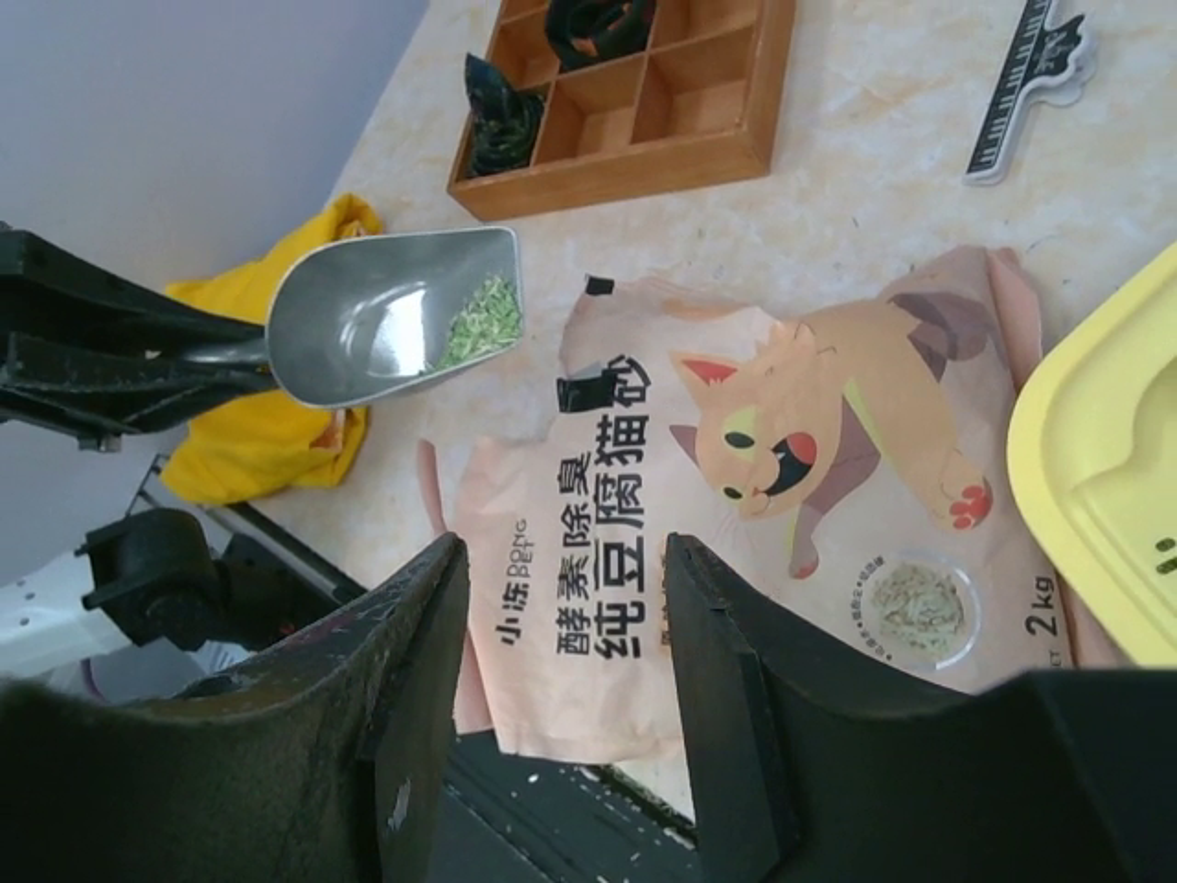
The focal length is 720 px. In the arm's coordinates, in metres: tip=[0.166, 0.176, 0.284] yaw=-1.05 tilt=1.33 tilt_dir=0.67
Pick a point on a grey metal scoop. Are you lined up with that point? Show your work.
Grey metal scoop: at (361, 313)
Where the gripper would land, going straight down: (849, 678)
Offset right in the image ~ -0.182 m
Offset up in the image ~ 0.171 m
Image right, in the arm's axes = (cos(yaw), sin(yaw)) = (cos(-1.05), sin(-1.05)) = (0.498, -0.867)
Image up, in the arm's axes = (-sin(yaw), cos(yaw)) = (0.867, 0.498)
Move = offset right * image right + offset up * image up = -0.182 * (0.498, -0.867) + 0.171 * (0.867, 0.498) = (0.058, 0.243) m
Goal = tip + move = (0.166, 0.176) + (0.058, 0.243) = (0.224, 0.419) m
Distance to move = sqrt(0.058**2 + 0.243**2) = 0.250 m
Lined up (within 0.02 m)? 0.250 >= 0.02, so no
